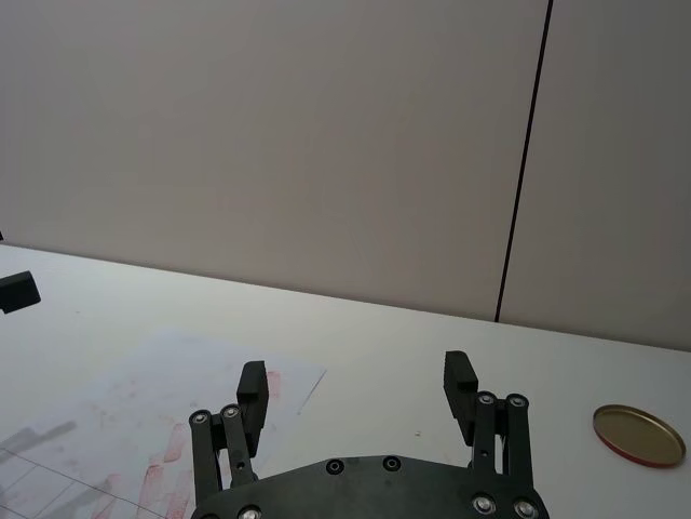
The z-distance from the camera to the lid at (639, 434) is 14.0 inches.
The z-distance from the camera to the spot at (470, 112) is 17.0 inches.
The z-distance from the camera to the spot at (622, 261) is 17.3 inches.
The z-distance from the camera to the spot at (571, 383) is 16.2 inches.
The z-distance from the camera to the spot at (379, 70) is 17.5 inches.
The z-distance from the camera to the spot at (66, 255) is 27.0 inches.
